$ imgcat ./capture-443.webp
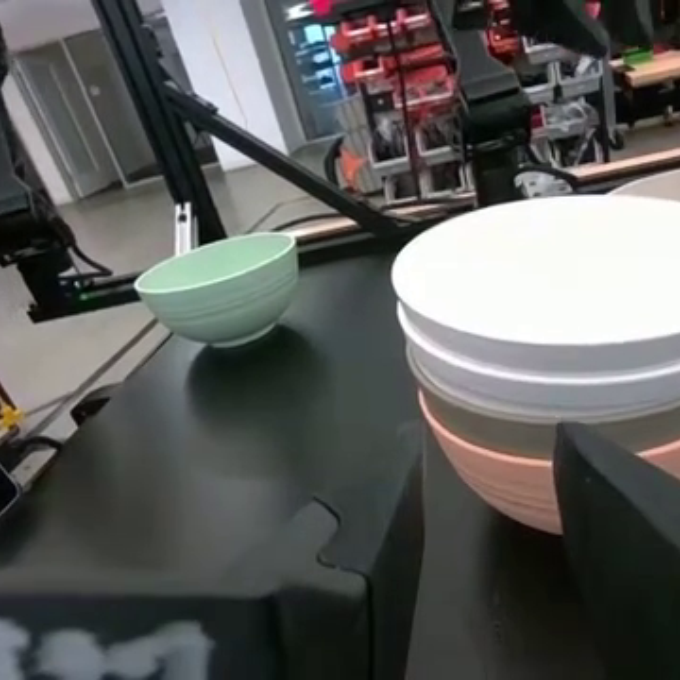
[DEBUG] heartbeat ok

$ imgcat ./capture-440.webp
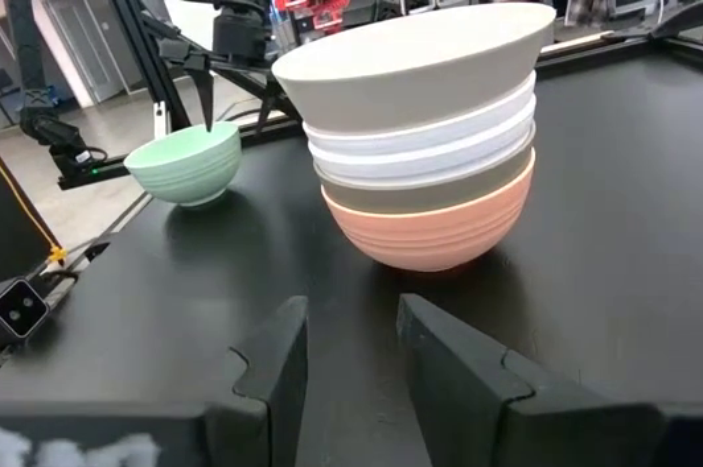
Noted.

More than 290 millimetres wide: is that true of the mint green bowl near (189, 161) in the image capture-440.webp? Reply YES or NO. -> NO.
